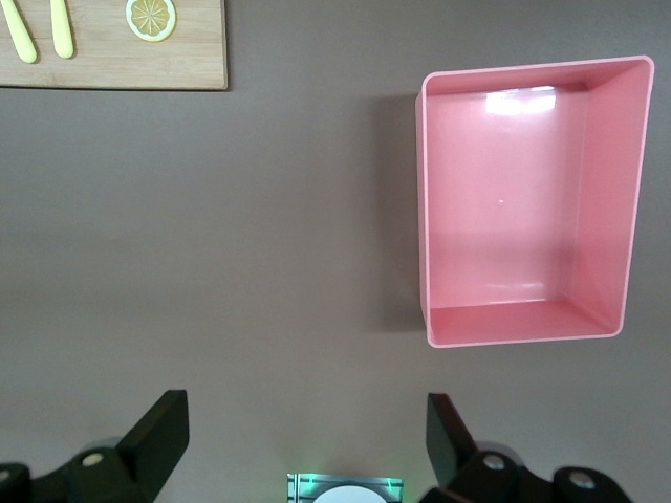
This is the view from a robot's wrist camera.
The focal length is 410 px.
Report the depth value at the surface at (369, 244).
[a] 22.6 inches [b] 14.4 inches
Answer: [a]
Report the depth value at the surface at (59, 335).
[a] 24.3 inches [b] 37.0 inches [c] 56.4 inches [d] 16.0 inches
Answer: [a]
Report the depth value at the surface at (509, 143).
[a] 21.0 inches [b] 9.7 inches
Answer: [a]
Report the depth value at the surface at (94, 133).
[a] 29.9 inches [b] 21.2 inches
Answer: [b]
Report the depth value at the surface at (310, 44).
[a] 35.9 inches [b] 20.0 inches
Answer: [b]
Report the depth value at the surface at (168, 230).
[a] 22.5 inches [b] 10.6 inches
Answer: [a]
